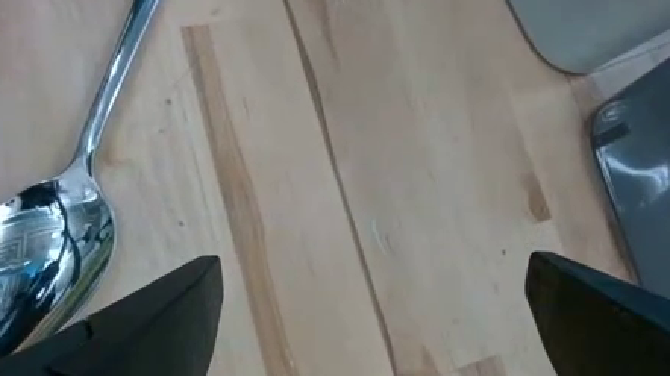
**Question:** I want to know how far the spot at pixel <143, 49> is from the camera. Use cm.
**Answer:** 19 centimetres.

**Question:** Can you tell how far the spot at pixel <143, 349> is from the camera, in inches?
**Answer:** 3 inches.

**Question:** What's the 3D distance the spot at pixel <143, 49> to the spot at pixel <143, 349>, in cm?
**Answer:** 15 centimetres.

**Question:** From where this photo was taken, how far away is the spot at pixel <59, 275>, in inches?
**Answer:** 6 inches.

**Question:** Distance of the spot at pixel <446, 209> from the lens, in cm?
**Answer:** 20 centimetres.

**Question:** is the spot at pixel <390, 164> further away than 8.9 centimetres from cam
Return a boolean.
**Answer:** True

